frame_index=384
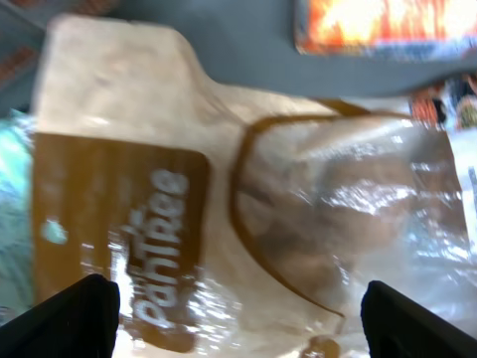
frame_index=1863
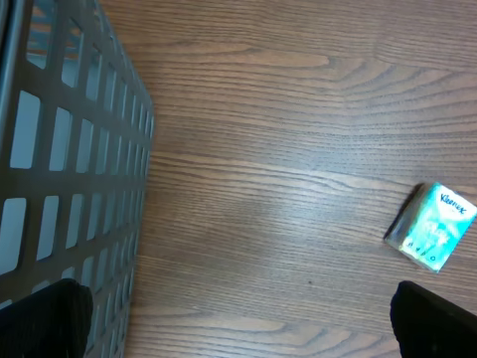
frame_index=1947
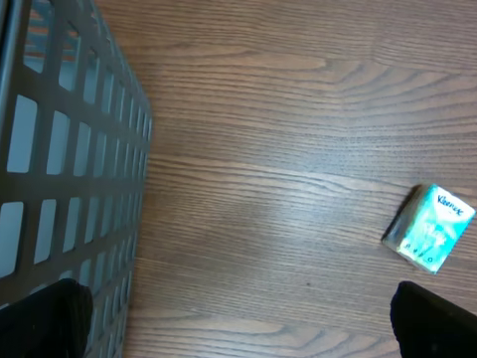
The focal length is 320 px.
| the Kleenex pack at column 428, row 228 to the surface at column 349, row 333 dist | 0.135 m |
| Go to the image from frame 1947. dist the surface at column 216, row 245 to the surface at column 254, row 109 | 0.148 m |
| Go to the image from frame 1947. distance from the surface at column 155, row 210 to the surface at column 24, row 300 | 0.269 m |
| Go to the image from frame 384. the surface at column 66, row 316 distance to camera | 0.074 m |
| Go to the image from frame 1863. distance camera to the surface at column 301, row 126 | 0.340 m |
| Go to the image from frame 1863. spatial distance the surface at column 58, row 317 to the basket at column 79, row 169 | 0.084 m |
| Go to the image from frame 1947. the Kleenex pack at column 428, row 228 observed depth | 0.306 m |
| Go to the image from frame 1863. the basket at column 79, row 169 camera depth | 0.151 m |
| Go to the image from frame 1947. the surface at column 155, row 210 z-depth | 0.342 m |
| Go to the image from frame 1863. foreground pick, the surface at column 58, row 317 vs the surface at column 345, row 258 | The surface at column 58, row 317 |
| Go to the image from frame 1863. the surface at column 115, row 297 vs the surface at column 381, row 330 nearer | The surface at column 115, row 297 |
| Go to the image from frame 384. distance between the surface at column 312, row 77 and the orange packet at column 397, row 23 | 0.038 m |
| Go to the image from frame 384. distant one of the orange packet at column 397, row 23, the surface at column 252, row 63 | The surface at column 252, row 63 |
